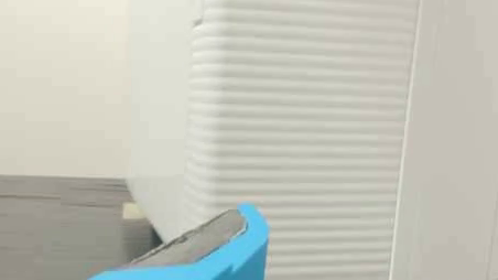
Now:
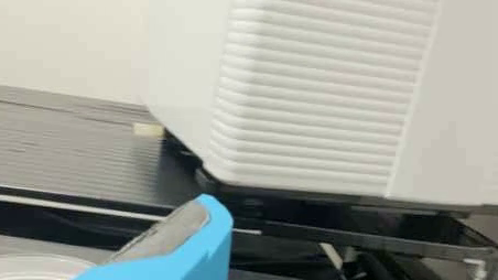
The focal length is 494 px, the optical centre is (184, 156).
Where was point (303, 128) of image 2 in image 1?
[282, 221]
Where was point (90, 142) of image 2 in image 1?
[74, 236]
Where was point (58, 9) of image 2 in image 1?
[45, 94]
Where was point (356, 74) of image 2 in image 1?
[332, 156]
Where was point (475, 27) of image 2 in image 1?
[457, 91]
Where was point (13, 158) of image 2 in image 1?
out of view
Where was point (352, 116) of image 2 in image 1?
[335, 201]
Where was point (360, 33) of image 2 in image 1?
[330, 112]
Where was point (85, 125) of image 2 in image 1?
[72, 213]
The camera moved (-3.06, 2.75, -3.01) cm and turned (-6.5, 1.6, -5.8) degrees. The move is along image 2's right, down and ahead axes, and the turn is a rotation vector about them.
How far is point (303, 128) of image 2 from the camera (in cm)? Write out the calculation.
Same point in image 1: (282, 221)
Lens distortion: small
Without the rotation = (282, 221) rotated by (6.5, -1.6, 5.8) degrees = (263, 173)
Shift in y = 173 - 128 = 45 px
Pixels from centre = 173 - 156 = 17 px
Depth = (focal length · move down - pixels from centre · move ahead) / shift = (494 · 2.75 - 17 · (-3.01)) / 45 = (1358.5 - (-51.17)) / 45 = 1409.67 / 45 = 31.3 cm
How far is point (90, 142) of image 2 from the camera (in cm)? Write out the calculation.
Same point in image 1: (74, 236)
Lens distortion: small
Without the rotation = (74, 236) rotated by (6.5, -1.6, 5.8) degrees = (56, 168)
Shift in x = 56 - 90 = -34 px
Pixels from centre = 56 - 184 = -128 px
Depth = (focal length · move right - pixels from centre · move ahead) / shift = (494 · (-3.06) - (-128) · (-3.01)) / (-34) = (-1511.64 - 385.28) / (-34) = -1896.92 / (-34) = 55.8 cm
